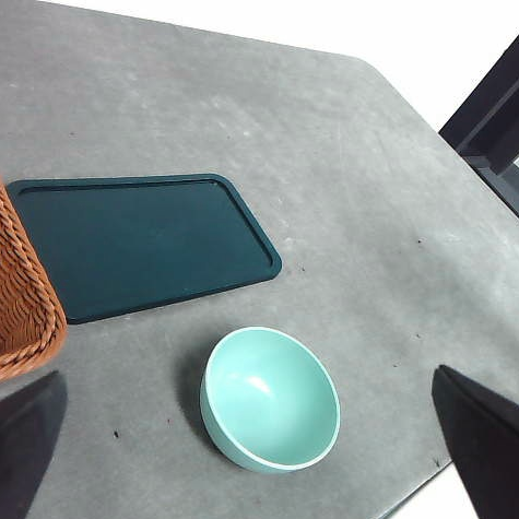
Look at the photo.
Before I pick it up, is the teal bowl at pixel (271, 399) wider than 0.2 m?
No
Please report the distance between the lens and the teal bowl at pixel (271, 399).
From where the picture was taken, the teal bowl at pixel (271, 399) is about 0.445 m away.
